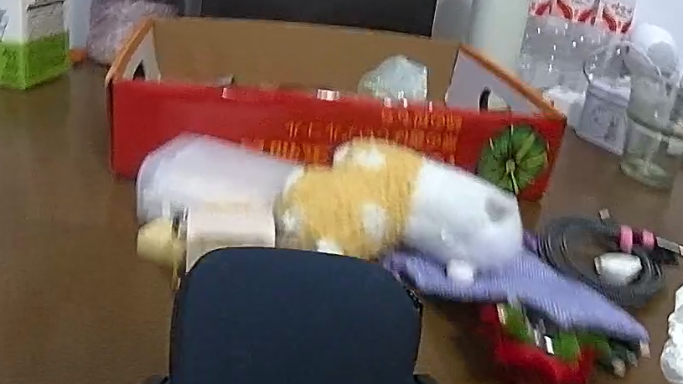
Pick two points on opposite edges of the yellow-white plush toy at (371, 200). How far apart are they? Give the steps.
Physical span ~ 12.9 cm
Endpoints: (286, 184), (522, 230)
Apparent span = sqrt((522 - 286)**2 + (230 - 184)**2) = 240 px
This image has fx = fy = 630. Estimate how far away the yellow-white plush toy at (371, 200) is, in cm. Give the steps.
Distance from the camera = focal length * physical span / apparent span = 630 * 12.9 / 240 = 33.9 cm
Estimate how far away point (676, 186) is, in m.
0.546
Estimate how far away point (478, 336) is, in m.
0.307
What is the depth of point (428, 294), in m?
0.335
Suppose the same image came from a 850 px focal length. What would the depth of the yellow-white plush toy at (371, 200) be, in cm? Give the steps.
Distance from the camera = focal length * physical span / apparent span = 850 * 12.9 / 240 = 45.7 cm
